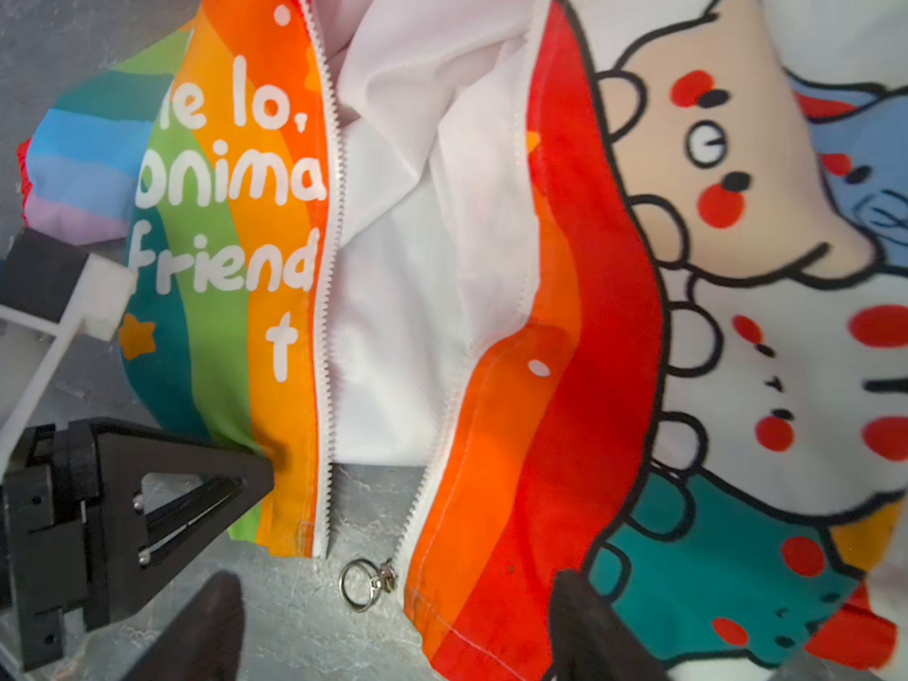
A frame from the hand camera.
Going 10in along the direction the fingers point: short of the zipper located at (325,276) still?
No
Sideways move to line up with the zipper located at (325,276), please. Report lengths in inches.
1.3 left
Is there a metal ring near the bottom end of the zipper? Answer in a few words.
Yes, there is.
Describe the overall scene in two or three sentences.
A colourful fabric item with rainbow stripes, white lettering and cartoon animal faces is spread out on a grey surface. Its white-toothed zipper is undone, showing plain white fabric inside. Black gripper parts are visible at the left and bottom edges.
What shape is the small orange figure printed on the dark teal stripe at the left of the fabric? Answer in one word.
Star
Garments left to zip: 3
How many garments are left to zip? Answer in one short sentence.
There are 3 garments left to zip.
